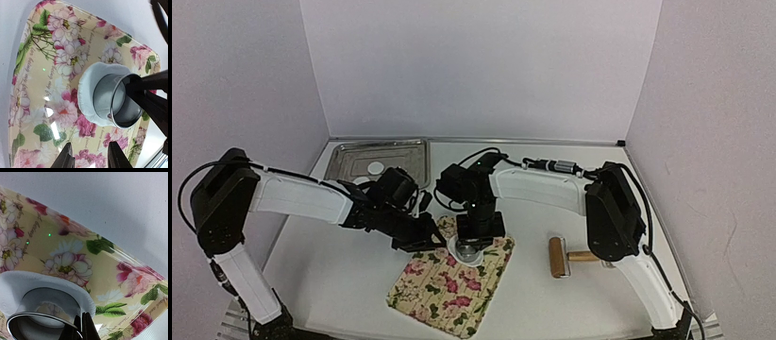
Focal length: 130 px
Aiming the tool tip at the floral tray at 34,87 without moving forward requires 5.3 cm to the left and 3.4 cm up.
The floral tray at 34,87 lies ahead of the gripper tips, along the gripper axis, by 3.5 cm.
